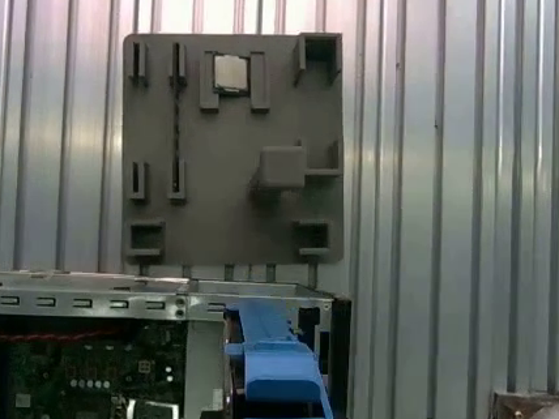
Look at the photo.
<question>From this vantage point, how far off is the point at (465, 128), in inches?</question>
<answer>Approximately 20.6 inches.</answer>
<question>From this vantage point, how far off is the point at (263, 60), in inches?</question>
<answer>Approximately 19.4 inches.</answer>
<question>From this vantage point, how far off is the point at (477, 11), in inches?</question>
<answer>Approximately 21.2 inches.</answer>
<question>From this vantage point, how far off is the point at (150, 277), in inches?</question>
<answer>Approximately 18.6 inches.</answer>
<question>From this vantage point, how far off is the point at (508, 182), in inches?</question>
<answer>Approximately 20.6 inches.</answer>
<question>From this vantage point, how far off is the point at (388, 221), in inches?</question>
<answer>Approximately 20.0 inches.</answer>
